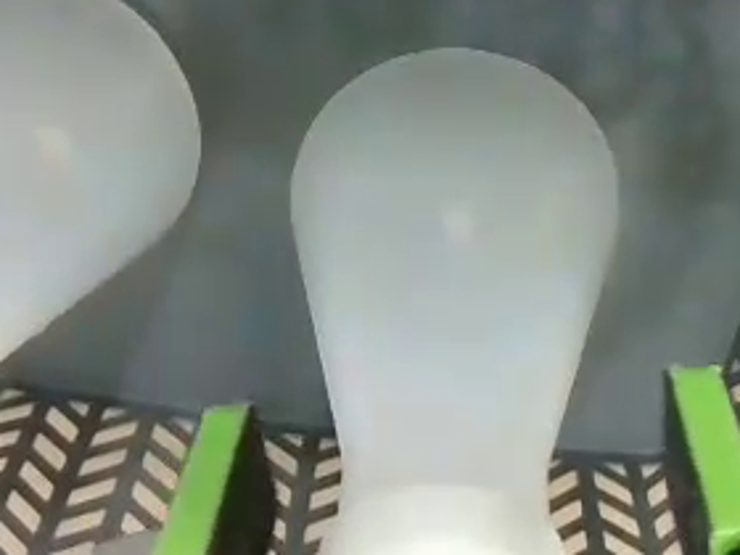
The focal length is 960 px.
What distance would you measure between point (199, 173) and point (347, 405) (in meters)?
0.108

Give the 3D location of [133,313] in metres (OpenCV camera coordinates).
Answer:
(-0.071, 0.012, 0.284)

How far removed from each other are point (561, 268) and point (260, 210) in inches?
3.81

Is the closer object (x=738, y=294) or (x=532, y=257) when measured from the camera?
(x=532, y=257)

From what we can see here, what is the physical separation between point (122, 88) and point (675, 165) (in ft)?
0.470

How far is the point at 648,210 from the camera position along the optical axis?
0.254 metres

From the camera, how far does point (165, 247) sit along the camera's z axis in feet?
0.884

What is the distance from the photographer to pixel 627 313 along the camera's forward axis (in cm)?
27.3

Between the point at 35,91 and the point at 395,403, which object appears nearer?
the point at 395,403

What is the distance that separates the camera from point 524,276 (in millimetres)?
185

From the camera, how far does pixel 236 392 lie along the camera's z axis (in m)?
0.298

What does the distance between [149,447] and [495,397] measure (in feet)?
0.541

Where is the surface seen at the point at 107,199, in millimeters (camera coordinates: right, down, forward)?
(-59, -17, 209)

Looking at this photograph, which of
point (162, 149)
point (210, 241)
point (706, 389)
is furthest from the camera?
point (210, 241)

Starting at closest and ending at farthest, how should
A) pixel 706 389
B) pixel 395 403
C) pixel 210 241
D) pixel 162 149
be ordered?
pixel 706 389 → pixel 395 403 → pixel 162 149 → pixel 210 241

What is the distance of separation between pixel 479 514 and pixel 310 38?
13.8 cm

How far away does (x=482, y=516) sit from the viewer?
135mm

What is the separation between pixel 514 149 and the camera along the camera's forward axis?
209 millimetres

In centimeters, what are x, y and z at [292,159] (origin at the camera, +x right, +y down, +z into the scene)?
(-2.1, -3.1, 25.1)

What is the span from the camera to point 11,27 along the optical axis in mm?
205

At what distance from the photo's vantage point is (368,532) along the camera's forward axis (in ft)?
0.448

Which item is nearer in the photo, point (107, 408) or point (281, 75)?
point (281, 75)

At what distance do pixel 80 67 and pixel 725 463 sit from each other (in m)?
0.160
